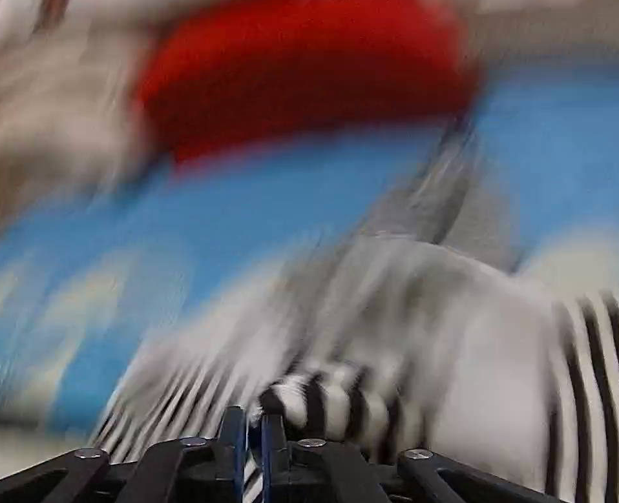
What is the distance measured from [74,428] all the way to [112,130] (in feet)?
2.184

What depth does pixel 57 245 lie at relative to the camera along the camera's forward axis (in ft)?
2.641

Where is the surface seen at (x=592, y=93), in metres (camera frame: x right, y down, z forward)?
(0.483, -0.282, 0.688)

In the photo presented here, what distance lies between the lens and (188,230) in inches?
26.24

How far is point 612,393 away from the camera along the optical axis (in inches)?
10.46

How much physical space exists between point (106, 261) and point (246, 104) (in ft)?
1.142

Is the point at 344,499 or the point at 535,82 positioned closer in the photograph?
the point at 344,499

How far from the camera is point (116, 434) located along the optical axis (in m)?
0.372

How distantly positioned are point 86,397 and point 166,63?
0.580m

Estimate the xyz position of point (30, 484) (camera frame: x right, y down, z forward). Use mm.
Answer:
(-51, 42, 70)

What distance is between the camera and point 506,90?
0.778 m

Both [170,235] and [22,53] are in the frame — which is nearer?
[170,235]

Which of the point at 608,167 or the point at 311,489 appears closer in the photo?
the point at 311,489

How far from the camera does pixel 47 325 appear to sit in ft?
1.885

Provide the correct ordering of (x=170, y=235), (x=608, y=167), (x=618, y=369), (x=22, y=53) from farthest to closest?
(x=22, y=53) > (x=170, y=235) > (x=608, y=167) > (x=618, y=369)

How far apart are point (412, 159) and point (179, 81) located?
1.361 feet

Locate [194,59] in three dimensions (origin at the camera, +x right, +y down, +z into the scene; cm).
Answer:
(-18.1, -32.5, 74.1)

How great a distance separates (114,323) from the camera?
526mm

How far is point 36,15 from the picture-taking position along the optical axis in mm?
870

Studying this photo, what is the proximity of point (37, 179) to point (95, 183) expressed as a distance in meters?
0.209

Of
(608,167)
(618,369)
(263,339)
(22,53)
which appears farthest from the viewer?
(22,53)

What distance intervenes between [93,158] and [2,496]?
3.016 feet

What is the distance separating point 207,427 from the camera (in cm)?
34.7
